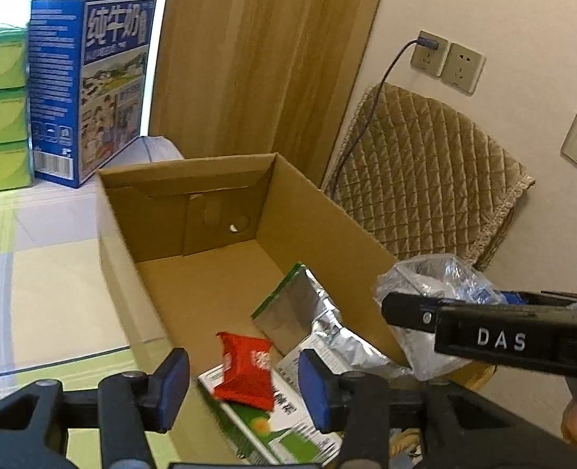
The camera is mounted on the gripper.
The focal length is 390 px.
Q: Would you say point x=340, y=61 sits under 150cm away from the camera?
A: Yes
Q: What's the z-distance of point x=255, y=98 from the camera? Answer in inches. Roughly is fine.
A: ~31in
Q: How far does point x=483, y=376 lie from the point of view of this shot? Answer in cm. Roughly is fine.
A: ~25cm
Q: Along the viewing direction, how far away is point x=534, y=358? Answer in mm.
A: ~120mm
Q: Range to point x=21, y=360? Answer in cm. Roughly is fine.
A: ~29cm
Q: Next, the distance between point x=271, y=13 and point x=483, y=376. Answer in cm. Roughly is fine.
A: ~71cm
